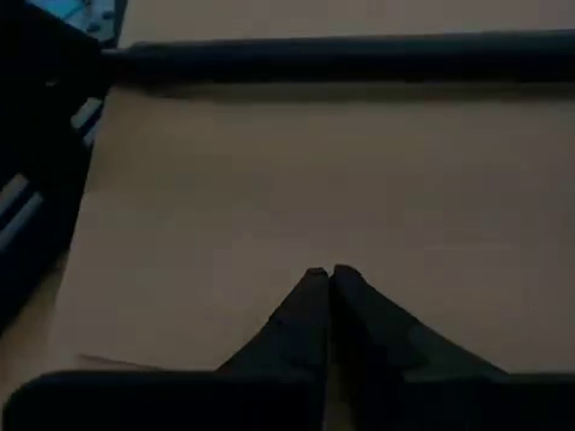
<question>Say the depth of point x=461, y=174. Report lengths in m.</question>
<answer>about 0.101 metres</answer>
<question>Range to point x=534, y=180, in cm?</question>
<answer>about 9.8 centimetres</answer>
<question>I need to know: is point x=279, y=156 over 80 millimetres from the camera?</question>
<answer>yes</answer>
